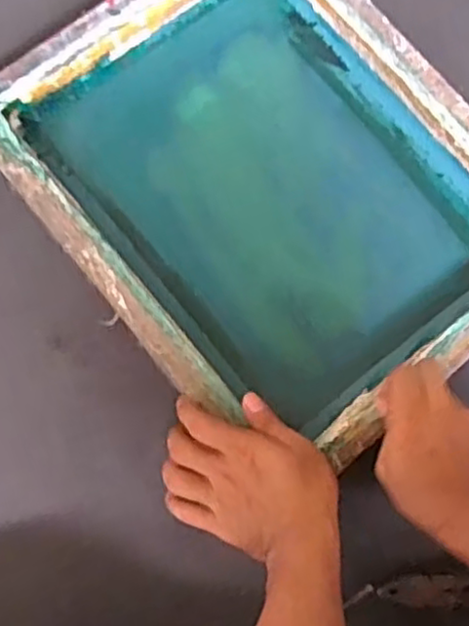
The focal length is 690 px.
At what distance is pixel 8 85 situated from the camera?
0.646m

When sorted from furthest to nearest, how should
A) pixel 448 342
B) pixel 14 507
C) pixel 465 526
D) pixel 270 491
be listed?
1. pixel 14 507
2. pixel 448 342
3. pixel 270 491
4. pixel 465 526

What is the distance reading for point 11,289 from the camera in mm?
646

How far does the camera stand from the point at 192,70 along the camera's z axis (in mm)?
673

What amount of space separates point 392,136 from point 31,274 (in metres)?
0.354

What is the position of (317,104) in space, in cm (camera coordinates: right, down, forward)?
(8.0, -19.7, 65.3)

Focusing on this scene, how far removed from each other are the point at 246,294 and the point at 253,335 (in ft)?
0.130

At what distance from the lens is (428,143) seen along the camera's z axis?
2.085 feet

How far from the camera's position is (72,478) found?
0.628m

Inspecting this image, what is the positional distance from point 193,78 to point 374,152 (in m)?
0.186

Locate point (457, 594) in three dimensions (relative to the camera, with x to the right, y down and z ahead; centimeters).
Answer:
(18.0, 22.7, 53.6)

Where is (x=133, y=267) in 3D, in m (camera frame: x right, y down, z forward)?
(-0.087, -0.040, 0.631)

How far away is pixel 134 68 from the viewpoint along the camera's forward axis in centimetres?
68.0

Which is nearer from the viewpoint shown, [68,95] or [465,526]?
[465,526]

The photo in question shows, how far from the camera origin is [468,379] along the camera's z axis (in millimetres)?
574

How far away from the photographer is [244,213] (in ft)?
2.108

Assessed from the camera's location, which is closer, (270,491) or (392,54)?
(270,491)

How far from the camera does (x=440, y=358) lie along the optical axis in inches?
22.17

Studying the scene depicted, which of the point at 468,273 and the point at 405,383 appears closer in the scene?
the point at 405,383

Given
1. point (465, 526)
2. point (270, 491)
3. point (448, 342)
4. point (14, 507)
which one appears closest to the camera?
point (465, 526)

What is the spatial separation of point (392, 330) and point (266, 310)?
11.4 centimetres

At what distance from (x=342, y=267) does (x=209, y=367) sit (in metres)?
0.153

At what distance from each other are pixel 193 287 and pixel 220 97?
18.4 cm
